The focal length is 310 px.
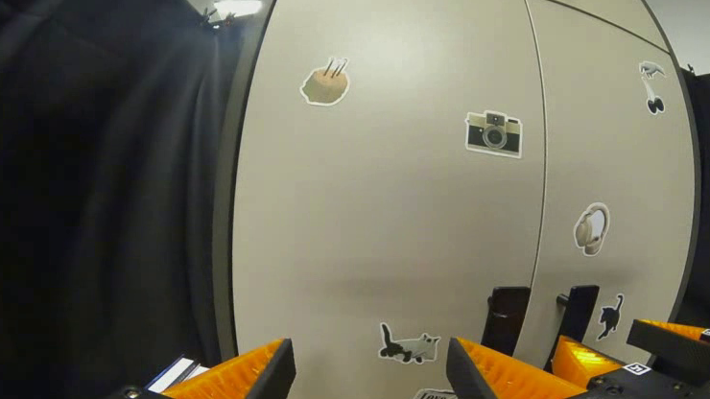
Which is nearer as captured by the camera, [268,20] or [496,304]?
[496,304]

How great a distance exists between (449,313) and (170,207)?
2.770ft

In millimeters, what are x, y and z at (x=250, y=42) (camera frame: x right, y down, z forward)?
(-97, -163, 236)

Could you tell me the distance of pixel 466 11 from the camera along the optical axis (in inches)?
9.03

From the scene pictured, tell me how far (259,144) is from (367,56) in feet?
0.400

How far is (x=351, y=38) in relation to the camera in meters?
0.234

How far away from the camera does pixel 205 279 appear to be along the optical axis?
0.823 metres

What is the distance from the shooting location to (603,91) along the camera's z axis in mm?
218

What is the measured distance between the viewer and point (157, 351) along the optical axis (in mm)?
659

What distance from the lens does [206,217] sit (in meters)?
0.837

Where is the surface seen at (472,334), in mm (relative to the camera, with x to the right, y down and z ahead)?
(97, 128, 221)

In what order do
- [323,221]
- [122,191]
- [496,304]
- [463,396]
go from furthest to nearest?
1. [122,191]
2. [323,221]
3. [496,304]
4. [463,396]

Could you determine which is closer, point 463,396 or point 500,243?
point 463,396

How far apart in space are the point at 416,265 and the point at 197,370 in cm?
57.5

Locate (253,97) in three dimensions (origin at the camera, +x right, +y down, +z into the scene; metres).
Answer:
(-0.085, -0.097, 0.234)

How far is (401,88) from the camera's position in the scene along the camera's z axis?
0.753 ft

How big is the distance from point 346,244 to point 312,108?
123 millimetres

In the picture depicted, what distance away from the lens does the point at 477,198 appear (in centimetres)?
22.4

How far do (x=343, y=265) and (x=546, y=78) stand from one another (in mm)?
262

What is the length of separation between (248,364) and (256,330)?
133 mm

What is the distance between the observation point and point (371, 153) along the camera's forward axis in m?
0.229

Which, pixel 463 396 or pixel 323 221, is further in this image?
pixel 323 221

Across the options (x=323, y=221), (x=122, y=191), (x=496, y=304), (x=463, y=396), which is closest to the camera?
(x=463, y=396)
